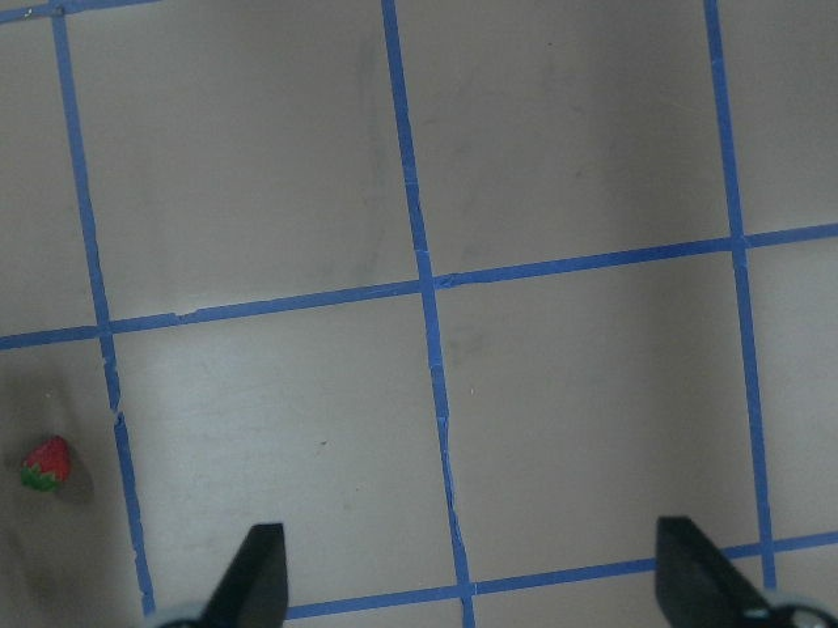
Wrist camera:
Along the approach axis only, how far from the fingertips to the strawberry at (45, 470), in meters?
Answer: Roughly 0.262 meters ahead of the tips.
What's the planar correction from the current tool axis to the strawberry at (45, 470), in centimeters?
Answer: You'd move 28.3 centimeters to the left and 8.0 centimeters down.
